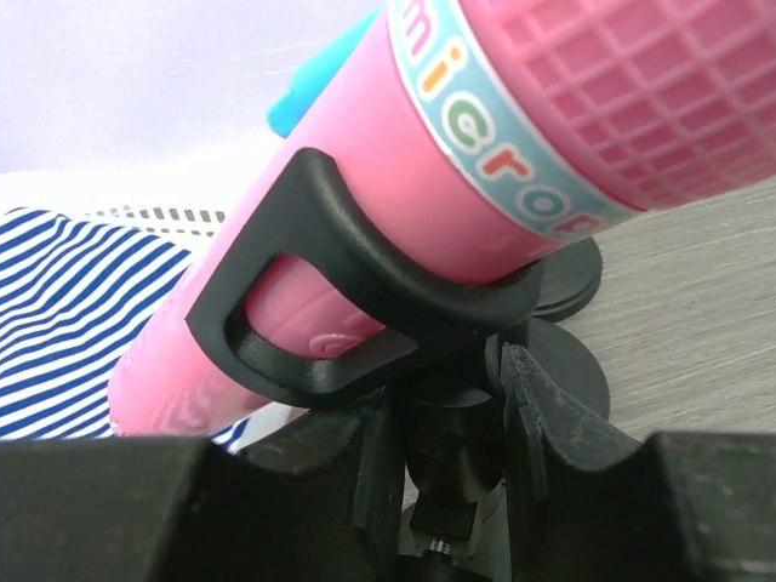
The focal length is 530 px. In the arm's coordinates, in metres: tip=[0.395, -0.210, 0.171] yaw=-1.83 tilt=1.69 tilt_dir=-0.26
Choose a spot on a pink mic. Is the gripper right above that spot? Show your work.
Pink mic: at (518, 120)
Spot straight below the gripper: (475, 558)
Offset right in the picture ≈ 0.014 m
Offset up in the picture ≈ -0.044 m (measured in the arm's xy plane; from this camera angle, the point appears above the landing spot)
Picture right, in the arm's axes = (cos(yaw), sin(yaw)) = (cos(-1.83), sin(-1.83)) = (-0.256, -0.967)
Picture up, in the arm's axes = (-sin(yaw), cos(yaw)) = (0.967, -0.256)
Move = offset right × picture right + offset up × picture up = 0.014 × (-0.256, -0.967) + (-0.044) × (0.967, -0.256) = (-0.046, -0.002) m
Target = tip + move = (0.395, -0.210) + (-0.046, -0.002) = (0.349, -0.212) m
Length of the move = √((-0.046)² + (-0.002)²) = 0.046 m
Lined up (within 0.02 m)? 0.046 ≥ 0.02, so no
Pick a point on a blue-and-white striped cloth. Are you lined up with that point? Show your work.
Blue-and-white striped cloth: at (61, 281)
Spot straight below the gripper: (475, 558)
Offset right in the picture ≈ -0.239 m
Offset up in the picture ≈ 0.130 m
Picture right, in the arm's axes = (cos(yaw), sin(yaw)) = (cos(-1.83), sin(-1.83)) = (-0.256, -0.967)
Picture up, in the arm's axes = (-sin(yaw), cos(yaw)) = (0.967, -0.256)
Move = offset right × picture right + offset up × picture up = -0.239 × (-0.256, -0.967) + 0.130 × (0.967, -0.256) = (0.187, 0.198) m
Target = tip + move = (0.395, -0.210) + (0.187, 0.198) = (0.582, -0.012) m
Length of the move = √(0.187² + 0.198²) = 0.272 m
Lined up (within 0.02 m)? 0.272 ≥ 0.02, so no
